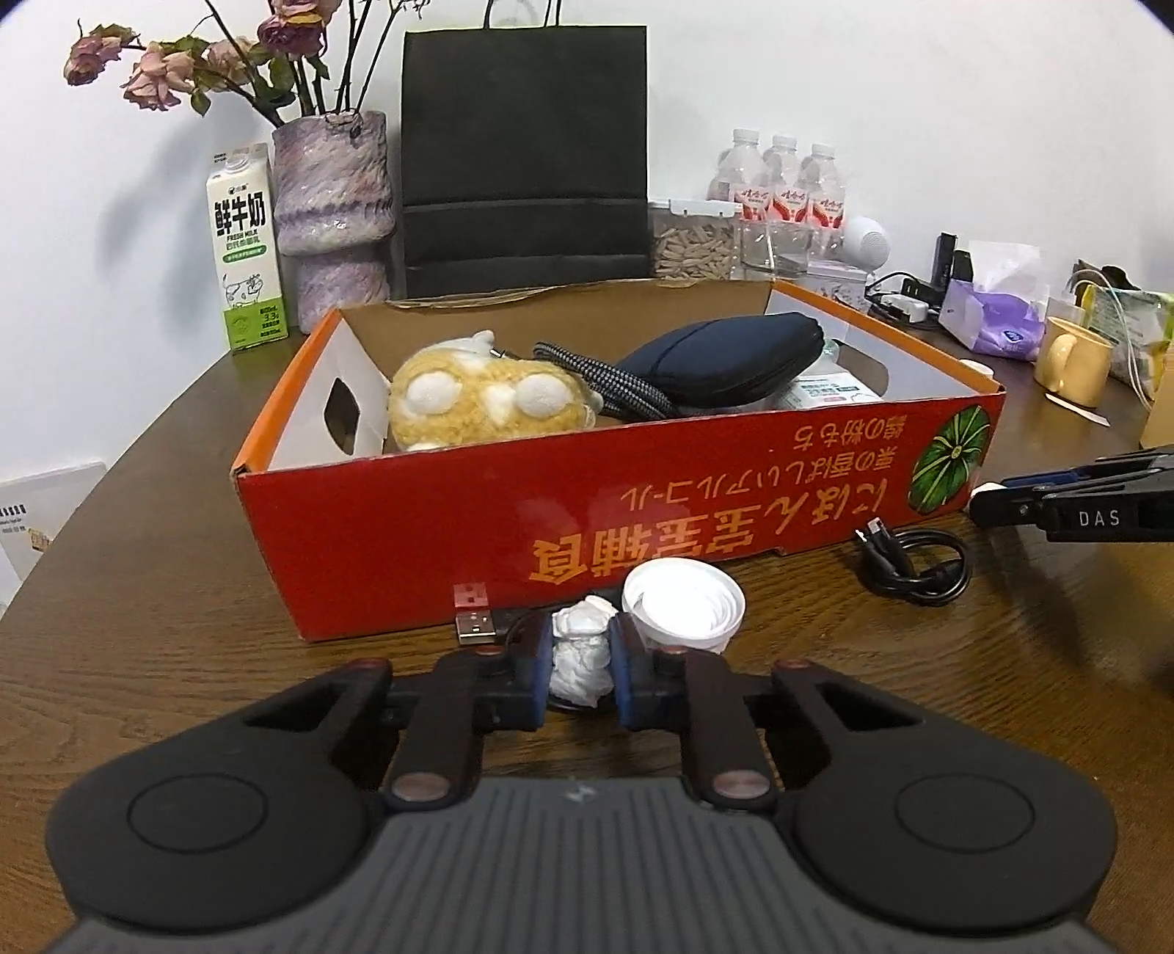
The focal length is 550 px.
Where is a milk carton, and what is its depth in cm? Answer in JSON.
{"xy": [238, 183], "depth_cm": 43.3}
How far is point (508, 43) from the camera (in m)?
0.41
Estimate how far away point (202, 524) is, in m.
0.24
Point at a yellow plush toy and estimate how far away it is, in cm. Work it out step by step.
Location: (454, 392)
Endpoints: (389, 398), (574, 375)
Size in the image = sqrt((574 - 389)^2 + (398 - 375)^2) = 186 px
Physical size ≈ 9.0 cm
Distance = focal length * physical size / size in the image = 550 * 9.0 / 186 = 26.6 cm
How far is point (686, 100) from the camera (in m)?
0.56
